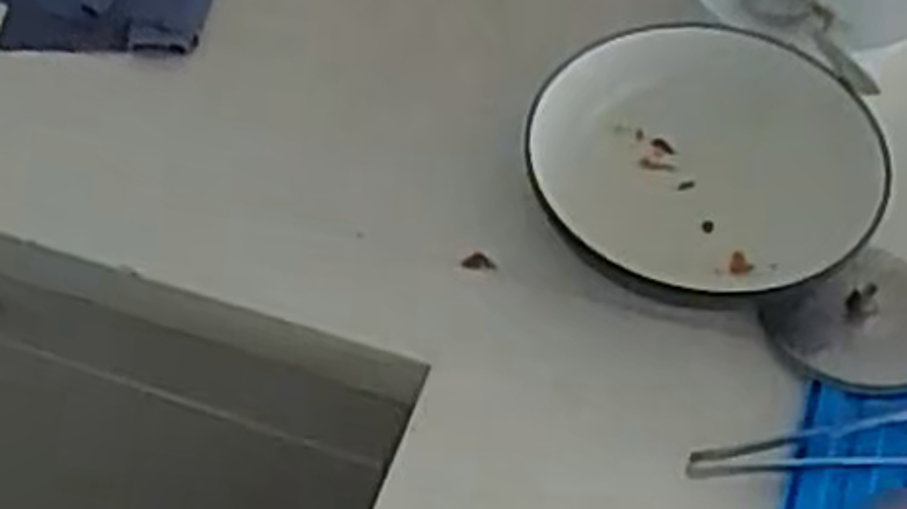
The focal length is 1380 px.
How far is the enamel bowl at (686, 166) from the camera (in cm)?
70.2
